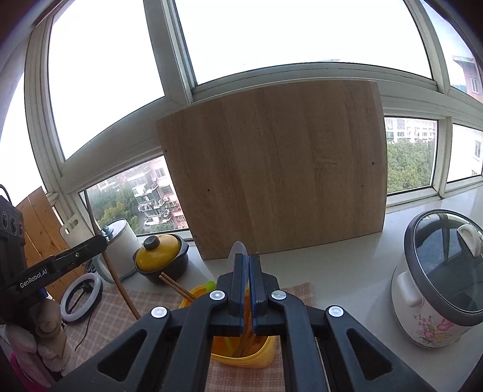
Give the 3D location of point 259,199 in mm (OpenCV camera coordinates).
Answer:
(37, -24, 435)

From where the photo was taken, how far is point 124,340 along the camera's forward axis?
0.148ft

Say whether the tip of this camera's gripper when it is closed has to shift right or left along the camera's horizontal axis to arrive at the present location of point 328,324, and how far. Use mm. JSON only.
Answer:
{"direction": "right", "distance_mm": 33}

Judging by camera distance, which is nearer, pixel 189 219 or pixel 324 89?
pixel 324 89

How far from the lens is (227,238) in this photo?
0.492 metres

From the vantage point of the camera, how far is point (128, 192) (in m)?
0.607

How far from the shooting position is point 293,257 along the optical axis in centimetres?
46.2

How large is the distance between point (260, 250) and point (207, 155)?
284 mm

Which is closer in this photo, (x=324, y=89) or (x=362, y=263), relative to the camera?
(x=324, y=89)

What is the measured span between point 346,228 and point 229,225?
0.315 m

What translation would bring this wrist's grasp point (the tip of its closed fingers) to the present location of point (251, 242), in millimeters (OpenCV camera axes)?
(22, 51, 359)

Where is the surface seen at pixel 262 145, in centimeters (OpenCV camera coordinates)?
(4.0, -13.9, 38.1)

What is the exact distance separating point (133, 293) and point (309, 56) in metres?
0.850

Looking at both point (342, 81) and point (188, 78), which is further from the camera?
point (188, 78)

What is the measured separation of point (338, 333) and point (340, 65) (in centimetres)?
55.4

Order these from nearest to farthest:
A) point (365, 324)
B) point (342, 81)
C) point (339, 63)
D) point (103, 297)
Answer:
point (365, 324) < point (342, 81) < point (339, 63) < point (103, 297)

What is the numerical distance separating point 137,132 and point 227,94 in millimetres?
269

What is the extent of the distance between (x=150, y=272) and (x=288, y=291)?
13.60 inches

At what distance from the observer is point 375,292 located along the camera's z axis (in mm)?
296

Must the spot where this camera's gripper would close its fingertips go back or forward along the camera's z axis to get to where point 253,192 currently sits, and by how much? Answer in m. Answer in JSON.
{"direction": "forward", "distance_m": 0.300}

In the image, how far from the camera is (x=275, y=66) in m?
0.363

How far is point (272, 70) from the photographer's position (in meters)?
0.361

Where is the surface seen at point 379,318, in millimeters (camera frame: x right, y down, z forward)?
(269, 215, 244)

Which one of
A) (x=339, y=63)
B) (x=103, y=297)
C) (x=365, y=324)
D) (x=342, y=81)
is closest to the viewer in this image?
(x=365, y=324)

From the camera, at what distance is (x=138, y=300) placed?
426 mm

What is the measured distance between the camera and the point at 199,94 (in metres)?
0.399

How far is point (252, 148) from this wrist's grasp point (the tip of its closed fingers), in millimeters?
308
